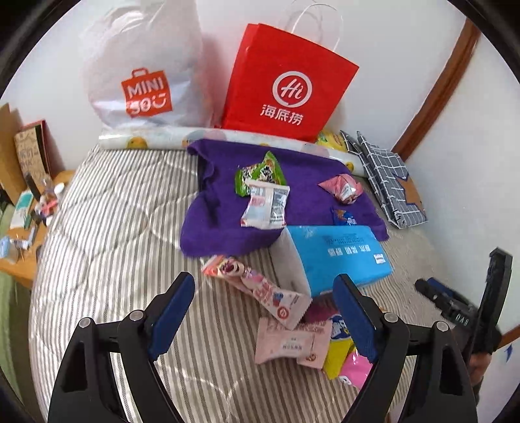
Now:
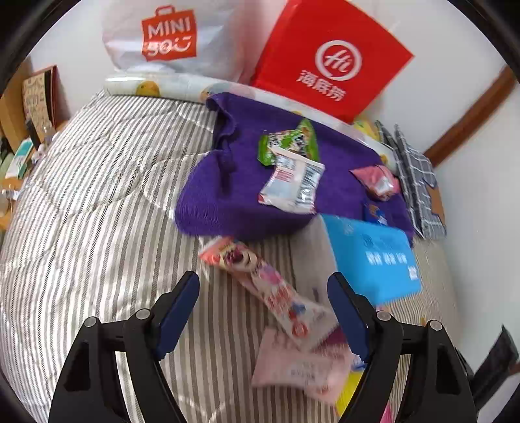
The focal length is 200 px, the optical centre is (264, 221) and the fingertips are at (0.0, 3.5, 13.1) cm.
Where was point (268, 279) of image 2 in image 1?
[254, 279]
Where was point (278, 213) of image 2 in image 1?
[257, 231]
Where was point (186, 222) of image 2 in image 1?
[189, 249]
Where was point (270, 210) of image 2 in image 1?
[250, 230]
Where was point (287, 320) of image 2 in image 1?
[273, 307]
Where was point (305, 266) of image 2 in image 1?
[282, 267]
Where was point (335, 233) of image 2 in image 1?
[299, 238]
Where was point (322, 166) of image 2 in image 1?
[287, 188]
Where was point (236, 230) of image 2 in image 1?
[227, 249]
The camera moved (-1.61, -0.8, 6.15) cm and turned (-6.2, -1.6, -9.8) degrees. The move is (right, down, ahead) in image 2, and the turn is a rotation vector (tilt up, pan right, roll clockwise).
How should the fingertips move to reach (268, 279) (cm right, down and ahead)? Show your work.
Same point in image 1: (254, 279)
Lens distortion: small
Corrected for the turn = (254, 279) rotated by (6.2, 1.6, 9.8) degrees = (252, 254)
Shift in y = 254 − 279 = -25 px
Pixels from centre = 254 − 221 = 33 px
Depth = (focal length × move down − pixels from centre × move ahead) ÷ shift = (200 × (-0.8) − 33 × 6.15) ÷ (-25) = (-160 − 202.95) ÷ (-25) = -362.95 ÷ (-25) = 14.5 cm
Right of the camera = (x − centre x) × depth ÷ focal length = (268 − 264) × 14.5 ÷ 200 = 0.3 cm
Down from the camera = (y − centre y) × depth ÷ focal length = (279 − 221) × 14.5 ÷ 200 = 4.2 cm
Offset = (right, down, depth) − fingertips = (0.3, 4.2, 14.5) − (0.0, 3.5, 13.1) = (0.3, 0.7, 1.4) cm
Between the fingers? maybe
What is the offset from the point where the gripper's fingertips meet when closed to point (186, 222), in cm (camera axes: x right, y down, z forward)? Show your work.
Same point in image 1: (189, 249)
Lens distortion: small
Corrected for the turn = (189, 249) rotated by (6.2, 1.6, 9.8) degrees = (194, 215)
Shift in x = 194 − 186 = 8 px, too small to triangulate
Depth ≈ 15.9 cm
Right of the camera ≈ -6.5 cm
Down from the camera ≈ 0.0 cm
Offset = (right, down, depth) − fingertips = (-6.5, 0.0, 15.9) − (0.0, 3.5, 13.1) = (-6.5, -3.5, 2.8) cm
Between the fingers? no
